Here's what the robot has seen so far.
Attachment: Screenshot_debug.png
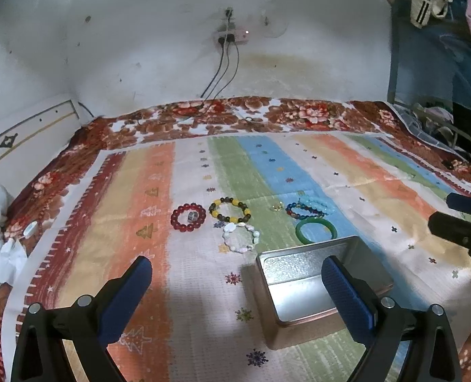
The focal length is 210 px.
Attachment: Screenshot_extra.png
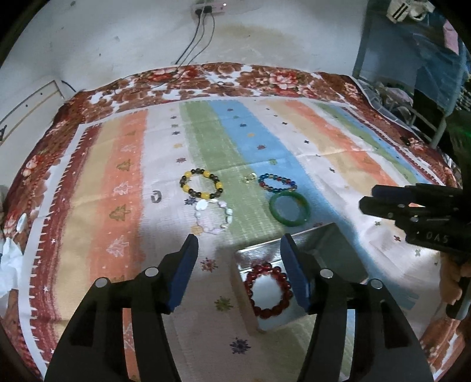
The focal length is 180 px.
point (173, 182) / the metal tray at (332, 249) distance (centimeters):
29
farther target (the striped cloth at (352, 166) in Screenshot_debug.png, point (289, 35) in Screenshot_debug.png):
point (289, 35) in Screenshot_debug.png
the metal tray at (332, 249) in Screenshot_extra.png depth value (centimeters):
21
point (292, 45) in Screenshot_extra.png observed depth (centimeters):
84
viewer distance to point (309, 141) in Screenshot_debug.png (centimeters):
75
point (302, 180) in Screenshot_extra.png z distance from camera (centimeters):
36
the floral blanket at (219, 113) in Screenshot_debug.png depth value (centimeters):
101
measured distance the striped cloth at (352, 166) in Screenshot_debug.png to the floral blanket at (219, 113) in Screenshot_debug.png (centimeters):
70
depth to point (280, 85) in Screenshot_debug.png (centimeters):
110
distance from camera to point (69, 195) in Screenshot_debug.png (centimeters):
45
